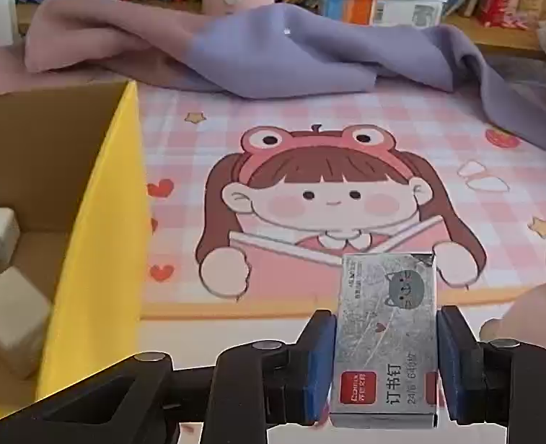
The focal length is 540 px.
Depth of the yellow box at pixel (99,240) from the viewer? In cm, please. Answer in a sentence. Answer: The camera is 24 cm from the yellow box at pixel (99,240).
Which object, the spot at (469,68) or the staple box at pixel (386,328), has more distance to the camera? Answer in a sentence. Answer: The spot at (469,68) is more distant.
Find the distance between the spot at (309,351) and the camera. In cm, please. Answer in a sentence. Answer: The spot at (309,351) sits about 11 cm away.
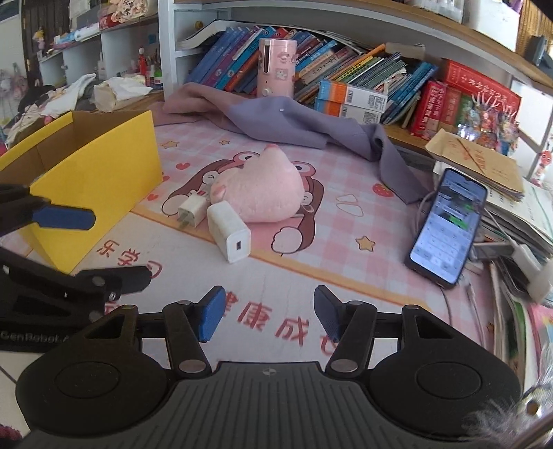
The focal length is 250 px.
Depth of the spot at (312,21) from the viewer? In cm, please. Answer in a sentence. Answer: The camera is 55 cm from the spot at (312,21).
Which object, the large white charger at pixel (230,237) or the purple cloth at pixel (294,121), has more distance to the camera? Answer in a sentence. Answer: The purple cloth is more distant.
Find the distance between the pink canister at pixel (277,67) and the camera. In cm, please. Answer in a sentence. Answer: The pink canister at pixel (277,67) sits about 47 cm away.
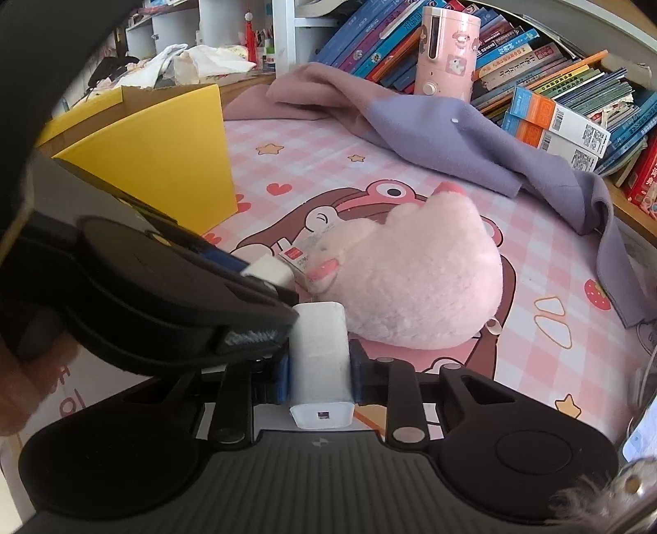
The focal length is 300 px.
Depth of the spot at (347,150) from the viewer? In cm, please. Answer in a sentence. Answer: The camera is 36 cm from the spot at (347,150).
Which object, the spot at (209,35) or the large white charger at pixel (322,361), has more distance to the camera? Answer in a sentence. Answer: The spot at (209,35) is more distant.
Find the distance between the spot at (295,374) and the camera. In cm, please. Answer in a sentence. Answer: The spot at (295,374) sits about 11 cm away.
